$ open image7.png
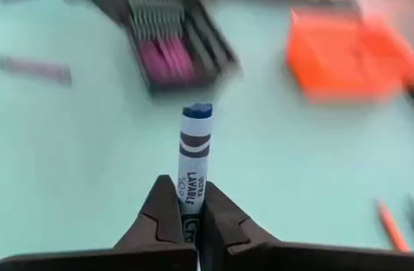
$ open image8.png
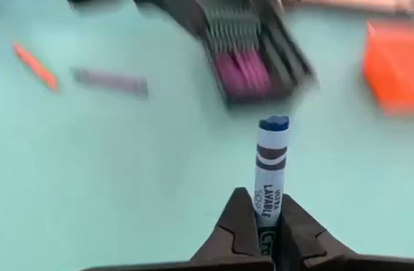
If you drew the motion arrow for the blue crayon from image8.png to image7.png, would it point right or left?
left
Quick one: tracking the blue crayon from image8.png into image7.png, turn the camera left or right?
left
